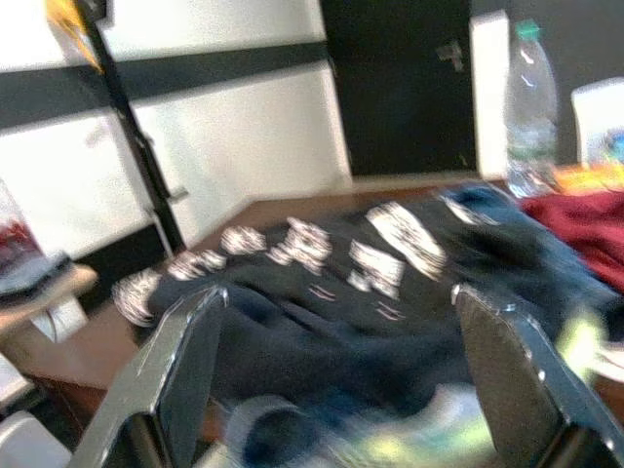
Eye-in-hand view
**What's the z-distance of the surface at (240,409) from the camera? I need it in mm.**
around 192 mm

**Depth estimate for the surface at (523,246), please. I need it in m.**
around 0.261 m

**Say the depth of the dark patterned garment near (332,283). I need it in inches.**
around 10.4 in

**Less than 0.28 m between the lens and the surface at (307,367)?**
yes

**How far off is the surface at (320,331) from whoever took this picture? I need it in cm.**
around 20.9 cm

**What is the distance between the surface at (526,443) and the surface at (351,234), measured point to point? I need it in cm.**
around 25.6 cm

